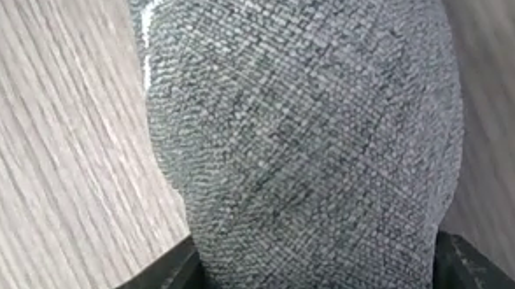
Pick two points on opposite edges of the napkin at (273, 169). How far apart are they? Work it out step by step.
Actual size ≈ 5.0 cm
Opposite edges: (168, 177), (462, 156)
Apparent size = √((462 − 168)² + (177 − 156)²) = 295 px
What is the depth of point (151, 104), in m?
0.113
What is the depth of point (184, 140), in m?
0.110
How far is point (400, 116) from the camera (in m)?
0.109
